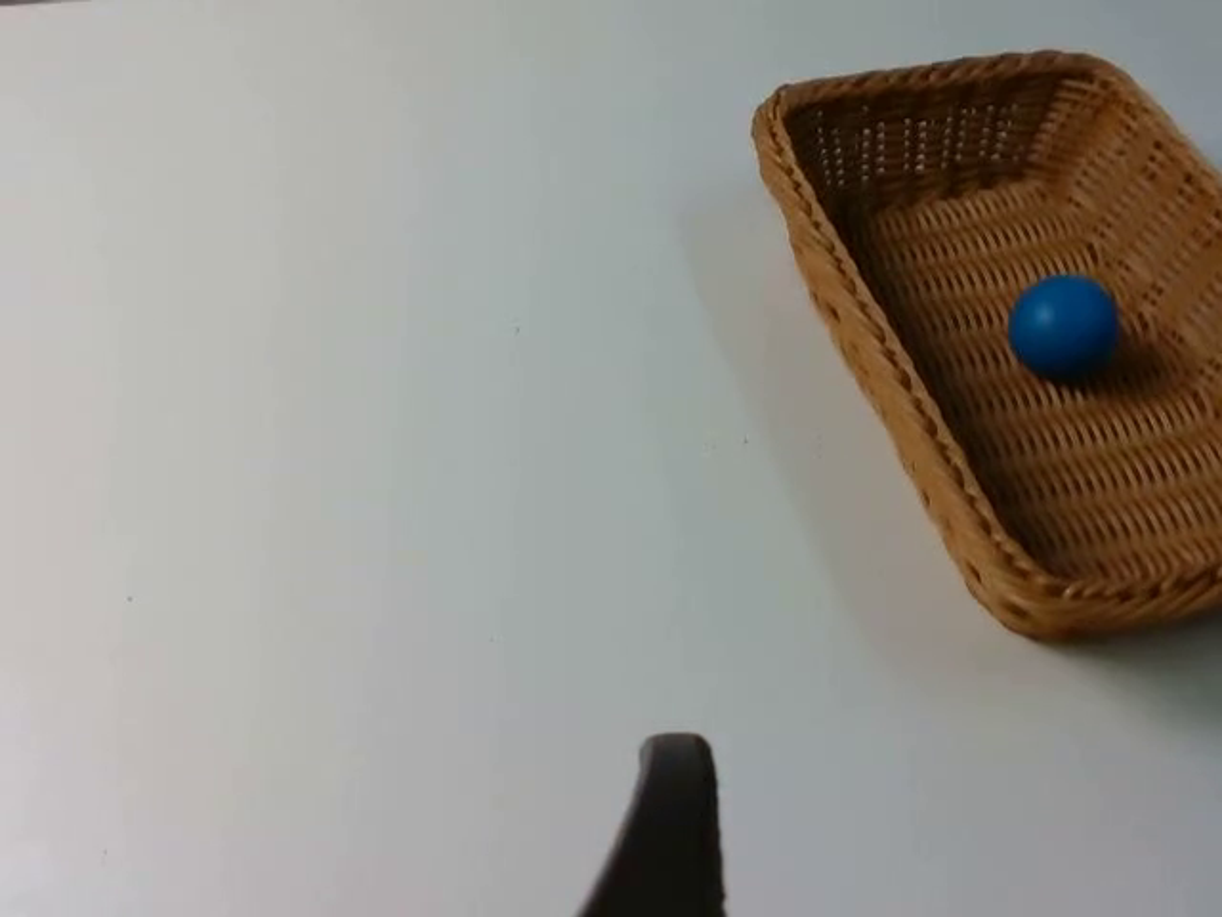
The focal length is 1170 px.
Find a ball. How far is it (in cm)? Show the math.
Location: (1064, 325)
Edges: (1064, 276), (1064, 379)
Size in the image = 379 - 276 = 103 px
True size ≈ 4.4 cm
Distance = focal length * true size / size in the image = 1170 * 4.4 / 103 = 50.0 cm
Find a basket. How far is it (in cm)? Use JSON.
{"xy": [841, 287], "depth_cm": 48.7}
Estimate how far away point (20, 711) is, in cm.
42.2
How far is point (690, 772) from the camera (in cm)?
10.7
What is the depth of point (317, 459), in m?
0.50
